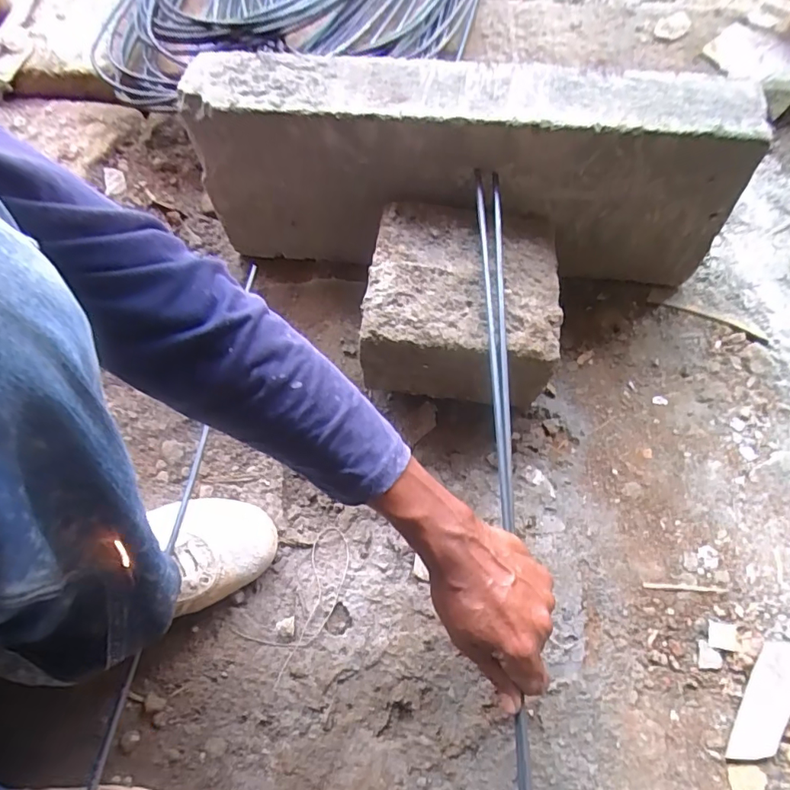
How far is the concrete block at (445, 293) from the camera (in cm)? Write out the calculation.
Endpoints: (460, 209), (460, 400)
Real size: about 21.6 cm
Apparent size = 400 - 209 = 191 px
Focal length: about 510 px
Distance from the camera = focal length * real size / apparent size = 510 * 21.6 / 191 = 57.7 cm
